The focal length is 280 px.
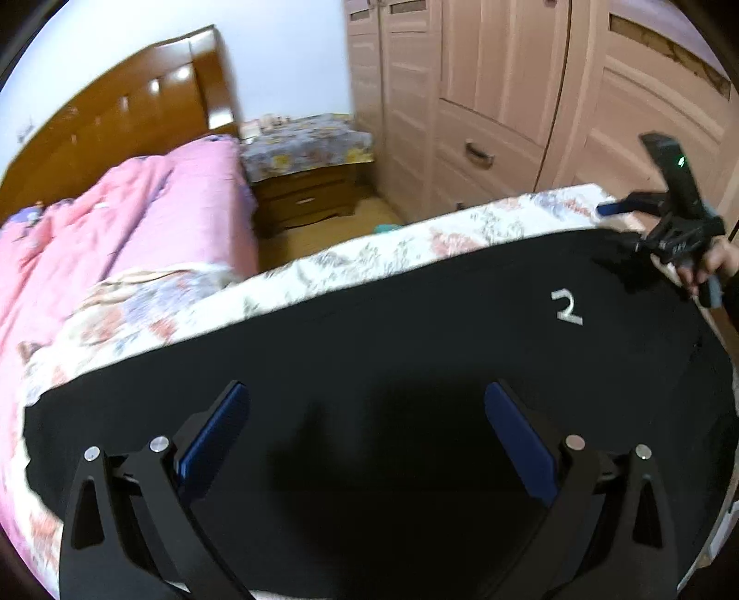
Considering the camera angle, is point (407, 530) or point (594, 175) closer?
point (407, 530)

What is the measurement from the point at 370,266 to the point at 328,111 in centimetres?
145.9

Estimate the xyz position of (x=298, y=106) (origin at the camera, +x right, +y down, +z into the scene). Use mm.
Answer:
(-366, -1029, 1201)

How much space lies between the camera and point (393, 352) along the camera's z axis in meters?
0.196

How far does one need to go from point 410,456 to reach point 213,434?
120 mm

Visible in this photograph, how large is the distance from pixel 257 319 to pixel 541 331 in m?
0.229

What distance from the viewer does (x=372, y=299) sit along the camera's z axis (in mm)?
223

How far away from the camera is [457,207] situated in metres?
0.857

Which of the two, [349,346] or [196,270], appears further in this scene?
[196,270]

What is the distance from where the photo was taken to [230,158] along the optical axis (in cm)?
84.5

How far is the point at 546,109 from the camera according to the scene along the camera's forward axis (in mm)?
391

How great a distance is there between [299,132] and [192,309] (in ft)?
3.810

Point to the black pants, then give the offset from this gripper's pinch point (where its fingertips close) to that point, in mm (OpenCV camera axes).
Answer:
[369, 369], offset (1, 10, 59)

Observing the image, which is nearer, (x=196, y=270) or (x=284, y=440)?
(x=284, y=440)

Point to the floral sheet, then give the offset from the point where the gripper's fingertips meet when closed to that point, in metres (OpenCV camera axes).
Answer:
(369, 249), offset (0.002, -0.086, 0.138)

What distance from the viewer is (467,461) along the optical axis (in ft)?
0.493

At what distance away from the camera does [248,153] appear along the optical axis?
3.266 feet

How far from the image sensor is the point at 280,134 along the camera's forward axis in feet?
3.597

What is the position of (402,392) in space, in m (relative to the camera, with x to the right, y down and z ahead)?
(0.023, 0.058, 0.179)
